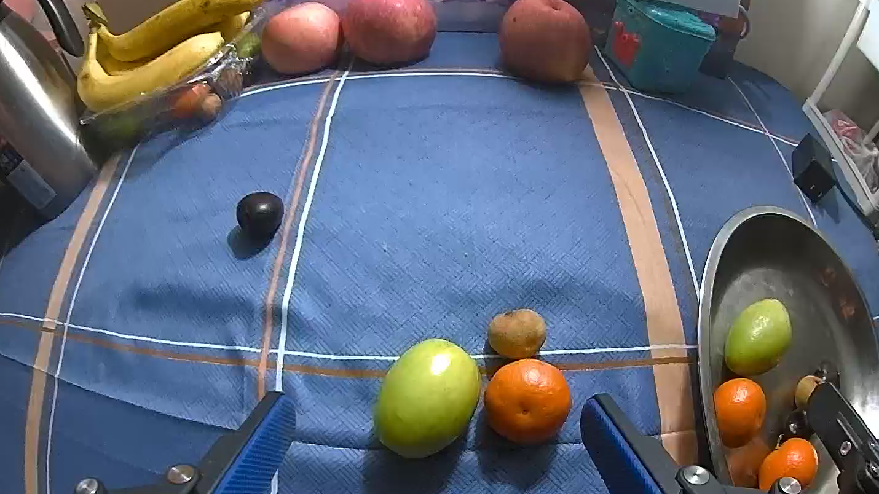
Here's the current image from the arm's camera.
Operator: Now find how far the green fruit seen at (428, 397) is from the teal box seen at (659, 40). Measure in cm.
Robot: Estimated: 32.3 cm.
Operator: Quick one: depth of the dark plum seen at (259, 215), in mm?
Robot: About 196 mm.
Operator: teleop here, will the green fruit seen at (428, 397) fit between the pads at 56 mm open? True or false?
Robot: true
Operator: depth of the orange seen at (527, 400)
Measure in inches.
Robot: Its depth is about 5.5 in.
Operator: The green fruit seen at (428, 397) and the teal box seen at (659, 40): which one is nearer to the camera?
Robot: That's the green fruit.
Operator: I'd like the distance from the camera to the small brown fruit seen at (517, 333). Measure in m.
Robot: The small brown fruit seen at (517, 333) sits about 0.162 m away.
